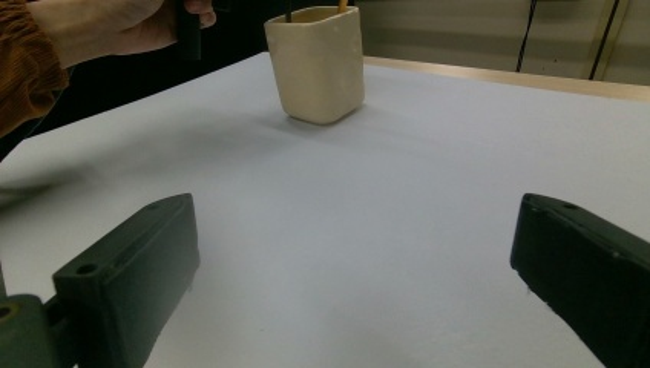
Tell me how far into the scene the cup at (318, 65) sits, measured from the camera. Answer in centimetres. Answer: 33 centimetres
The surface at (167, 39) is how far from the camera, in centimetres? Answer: 34 centimetres
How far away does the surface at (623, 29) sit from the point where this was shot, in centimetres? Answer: 109 centimetres
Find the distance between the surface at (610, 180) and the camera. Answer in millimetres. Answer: 241 millimetres
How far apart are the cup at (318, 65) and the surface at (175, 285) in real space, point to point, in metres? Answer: 0.29 metres
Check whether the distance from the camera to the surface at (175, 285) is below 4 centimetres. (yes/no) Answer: No
